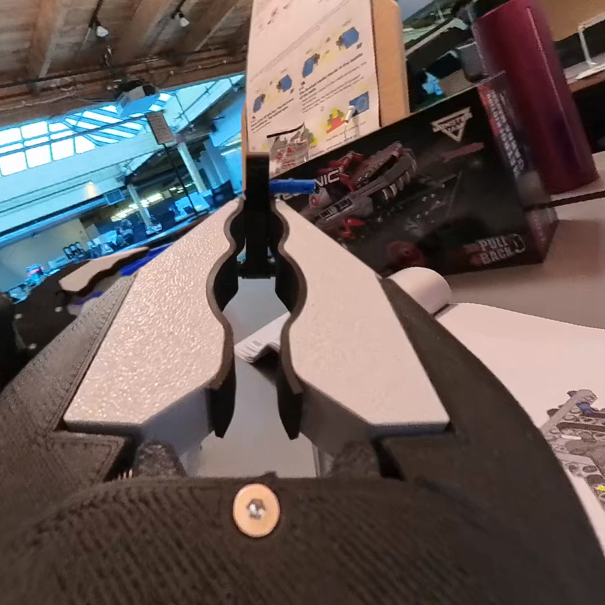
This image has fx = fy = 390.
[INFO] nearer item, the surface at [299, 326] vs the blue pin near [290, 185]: the surface at [299, 326]
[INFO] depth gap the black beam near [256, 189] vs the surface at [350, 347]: 1.8 inches
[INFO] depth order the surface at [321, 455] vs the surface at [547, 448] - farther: the surface at [321, 455]
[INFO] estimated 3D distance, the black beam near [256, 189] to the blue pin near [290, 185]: 0.5 inches
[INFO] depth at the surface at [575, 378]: 8.1 inches
